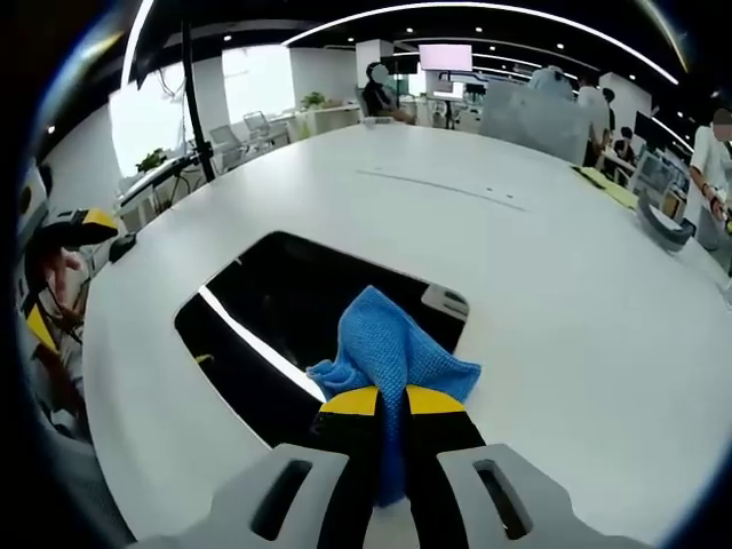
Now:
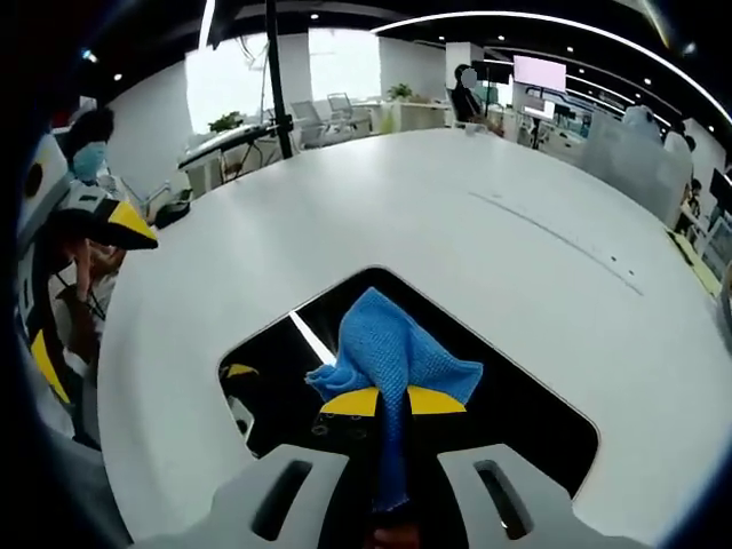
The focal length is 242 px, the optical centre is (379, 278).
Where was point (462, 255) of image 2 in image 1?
[341, 213]
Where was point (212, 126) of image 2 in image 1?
[139, 166]
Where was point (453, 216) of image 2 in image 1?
[338, 191]
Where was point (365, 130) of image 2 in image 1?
[282, 144]
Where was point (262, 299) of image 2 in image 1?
[203, 274]
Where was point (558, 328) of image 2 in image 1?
[421, 240]
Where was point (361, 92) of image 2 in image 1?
[276, 107]
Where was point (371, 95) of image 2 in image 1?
[285, 108]
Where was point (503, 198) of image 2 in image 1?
[385, 169]
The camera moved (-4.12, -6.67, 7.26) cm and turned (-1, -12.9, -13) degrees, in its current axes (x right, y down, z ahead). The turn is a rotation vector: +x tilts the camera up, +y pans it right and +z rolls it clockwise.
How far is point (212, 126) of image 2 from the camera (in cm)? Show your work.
In image 1: (139, 166)
Lens distortion: too large to triangulate
Depth by eye ≈ 174.9 cm
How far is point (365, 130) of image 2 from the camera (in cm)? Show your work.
In image 1: (282, 144)
Lens distortion: too large to triangulate
Depth by eye ≈ 379.7 cm
